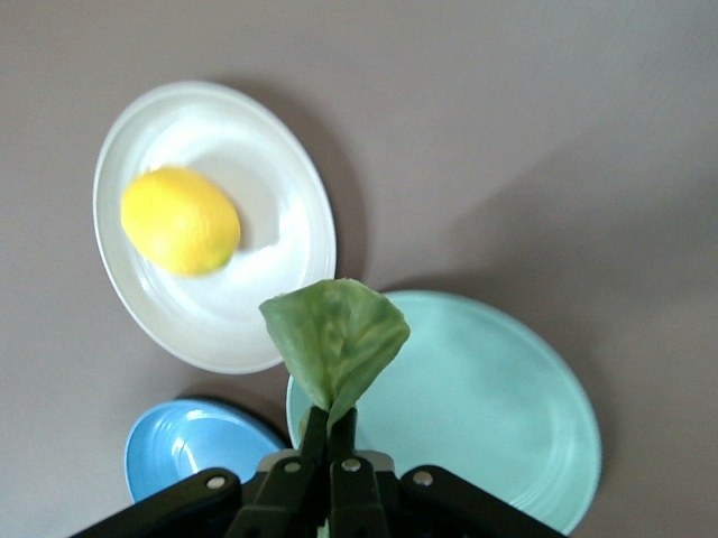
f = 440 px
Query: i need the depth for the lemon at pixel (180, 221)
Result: 0.258 m.
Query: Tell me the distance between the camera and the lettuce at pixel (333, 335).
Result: 0.147 m.
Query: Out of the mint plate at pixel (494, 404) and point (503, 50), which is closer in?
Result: Point (503, 50).
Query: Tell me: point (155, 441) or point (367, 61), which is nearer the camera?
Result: Point (367, 61).
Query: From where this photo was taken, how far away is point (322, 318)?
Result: 0.148 m.
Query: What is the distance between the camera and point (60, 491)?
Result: 0.492 m.
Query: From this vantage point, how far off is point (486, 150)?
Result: 0.246 m.
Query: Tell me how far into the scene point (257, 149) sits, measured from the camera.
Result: 0.281 m.
